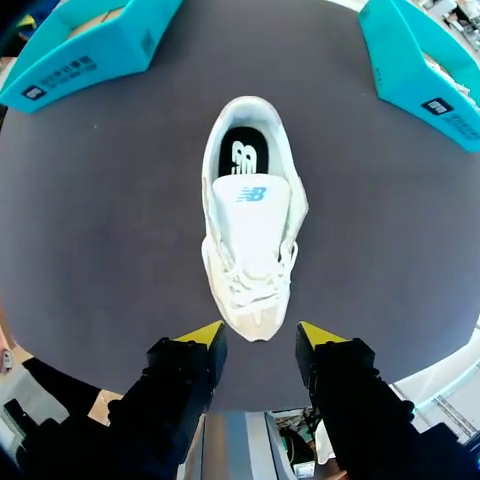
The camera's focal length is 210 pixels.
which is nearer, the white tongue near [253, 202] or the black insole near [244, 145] That's the white tongue.
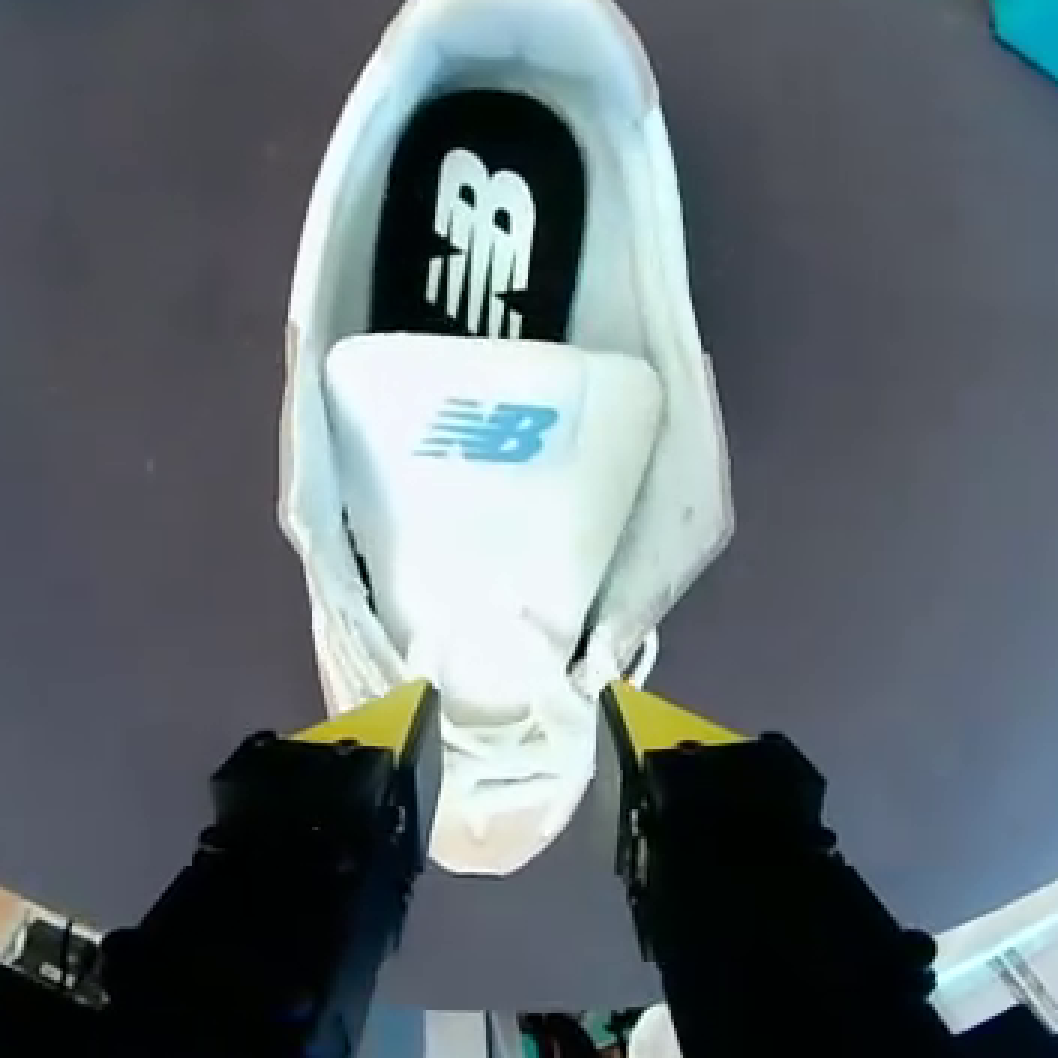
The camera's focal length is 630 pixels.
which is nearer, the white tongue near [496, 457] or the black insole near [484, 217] That's the white tongue.
